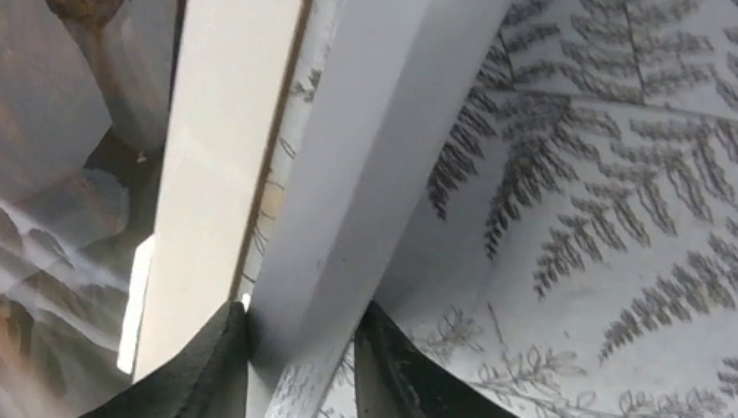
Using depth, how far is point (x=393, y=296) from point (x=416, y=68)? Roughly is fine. It comes to 6 cm.
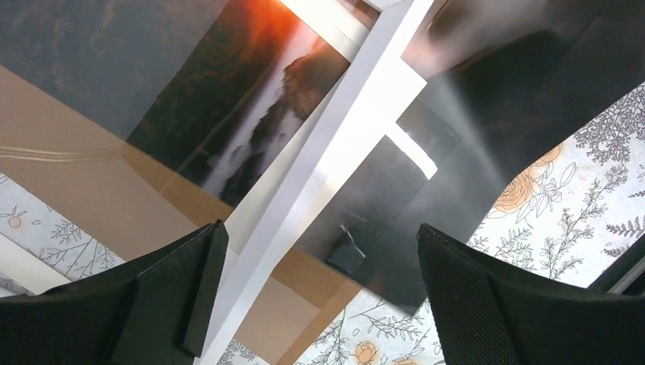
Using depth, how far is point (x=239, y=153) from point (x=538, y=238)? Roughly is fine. It comes to 24 cm.
